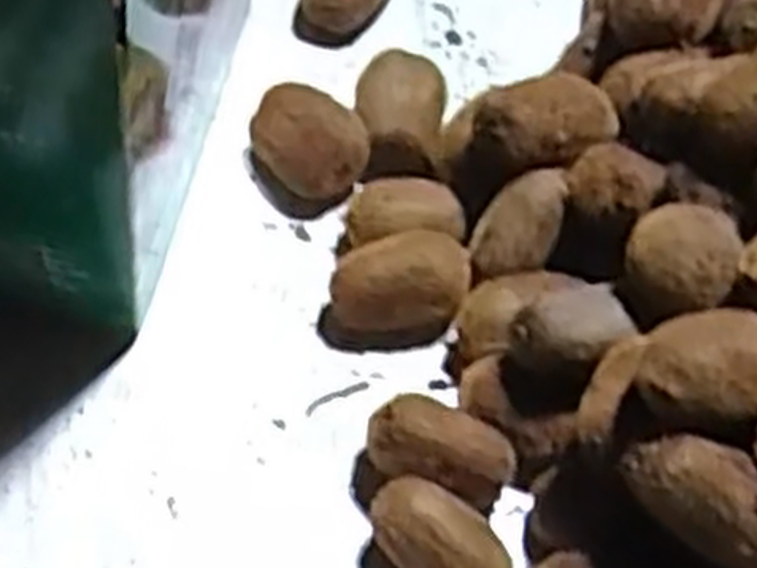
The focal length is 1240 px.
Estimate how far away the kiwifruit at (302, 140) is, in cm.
65.1
